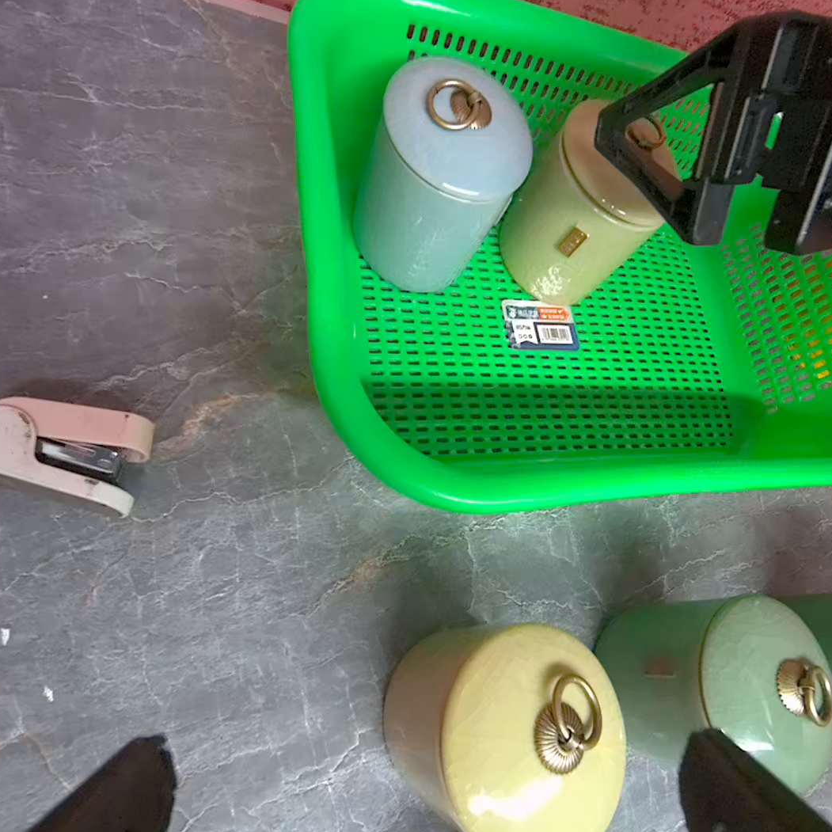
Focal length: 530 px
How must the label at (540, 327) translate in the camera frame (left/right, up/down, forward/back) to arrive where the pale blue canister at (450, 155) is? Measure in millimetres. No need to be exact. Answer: left: 66 millimetres, up: 52 millimetres and back: 109 millimetres
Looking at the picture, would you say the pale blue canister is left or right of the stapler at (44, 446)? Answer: right
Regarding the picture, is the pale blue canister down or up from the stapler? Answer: up
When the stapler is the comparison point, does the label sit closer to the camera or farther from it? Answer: farther
